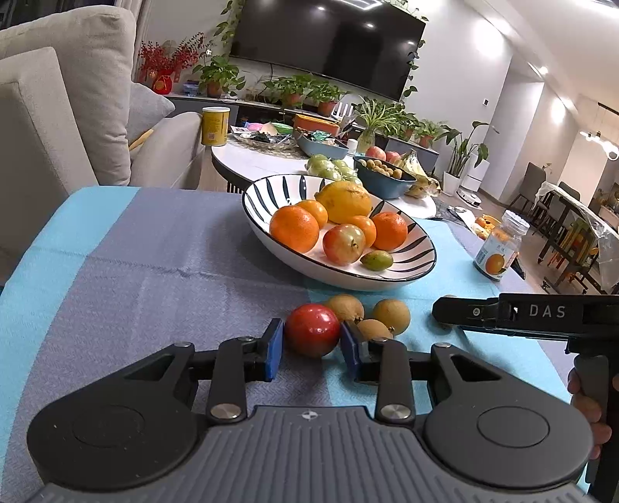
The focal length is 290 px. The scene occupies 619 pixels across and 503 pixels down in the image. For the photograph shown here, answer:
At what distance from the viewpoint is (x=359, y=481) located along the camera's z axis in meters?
0.04

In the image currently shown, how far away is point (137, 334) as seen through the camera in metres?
0.14

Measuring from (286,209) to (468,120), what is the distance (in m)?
3.66

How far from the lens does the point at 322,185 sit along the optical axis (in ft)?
1.07

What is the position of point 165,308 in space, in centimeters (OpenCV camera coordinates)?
(-8.8, 3.0, 16.0)

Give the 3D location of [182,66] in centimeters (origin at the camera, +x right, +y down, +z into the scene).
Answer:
(-96.5, -145.9, 168.3)

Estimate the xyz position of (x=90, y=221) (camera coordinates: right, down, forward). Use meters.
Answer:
(-0.194, -0.034, 0.201)

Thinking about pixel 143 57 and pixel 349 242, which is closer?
pixel 349 242

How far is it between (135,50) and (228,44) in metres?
0.74

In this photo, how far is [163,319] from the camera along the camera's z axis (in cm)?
15.3

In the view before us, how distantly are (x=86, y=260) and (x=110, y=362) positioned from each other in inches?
3.62

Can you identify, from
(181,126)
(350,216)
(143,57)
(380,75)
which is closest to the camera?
(350,216)

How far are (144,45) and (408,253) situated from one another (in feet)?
7.92

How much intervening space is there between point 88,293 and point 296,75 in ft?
8.24

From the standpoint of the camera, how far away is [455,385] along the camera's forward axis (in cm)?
6.5

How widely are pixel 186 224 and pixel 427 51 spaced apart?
3127mm

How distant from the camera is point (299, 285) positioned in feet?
0.70

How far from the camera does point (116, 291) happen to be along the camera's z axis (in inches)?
6.14

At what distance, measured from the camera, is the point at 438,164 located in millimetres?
2977

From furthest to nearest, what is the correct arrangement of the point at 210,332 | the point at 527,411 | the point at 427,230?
the point at 427,230 > the point at 210,332 > the point at 527,411

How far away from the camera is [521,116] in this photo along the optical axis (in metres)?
3.07

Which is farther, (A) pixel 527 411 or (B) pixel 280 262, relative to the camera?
(B) pixel 280 262

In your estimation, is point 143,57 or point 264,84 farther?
point 264,84
